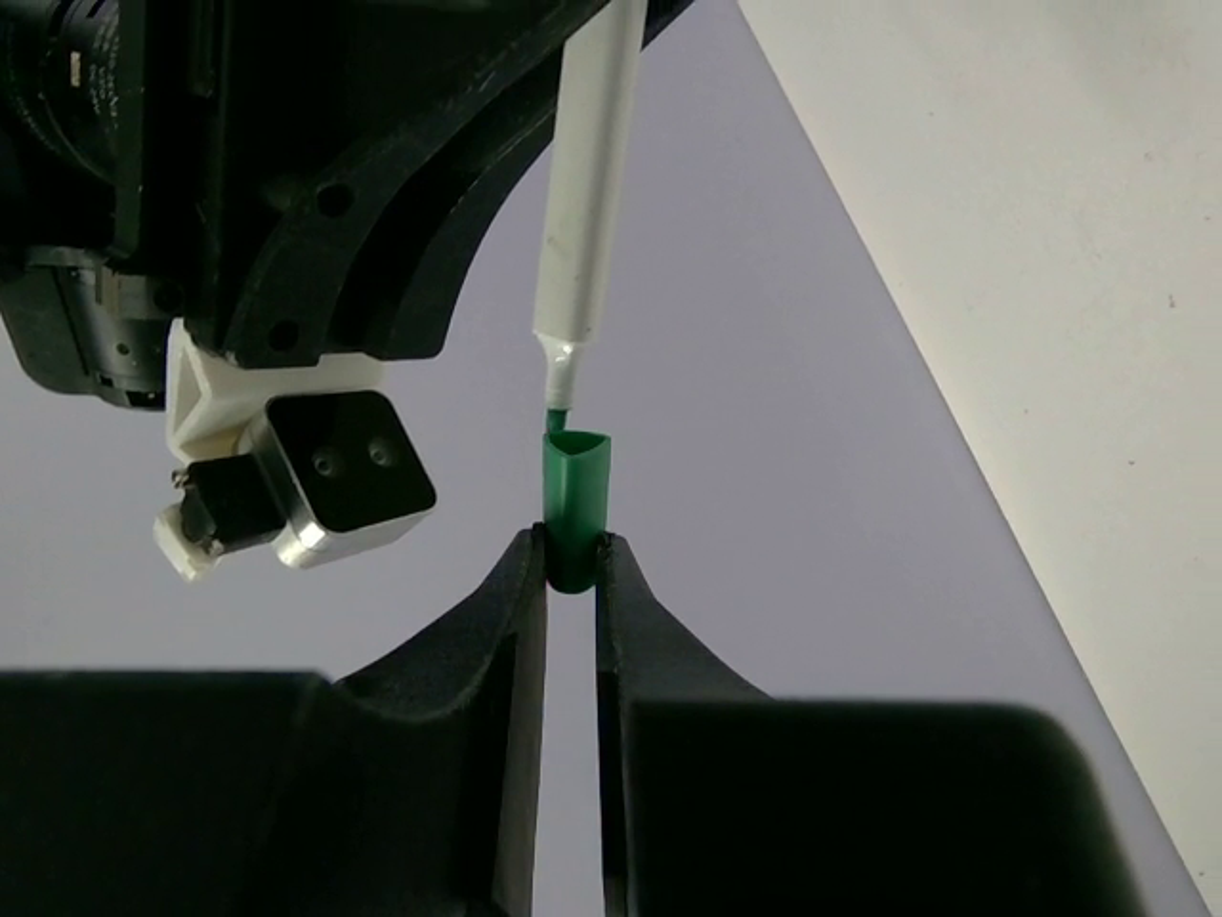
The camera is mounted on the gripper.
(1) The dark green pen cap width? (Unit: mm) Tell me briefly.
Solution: My estimate is 11 millimeters.
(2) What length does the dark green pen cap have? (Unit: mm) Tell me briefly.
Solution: Roughly 31 millimeters.
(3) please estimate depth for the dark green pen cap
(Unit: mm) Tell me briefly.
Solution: Estimated at 132 millimeters.
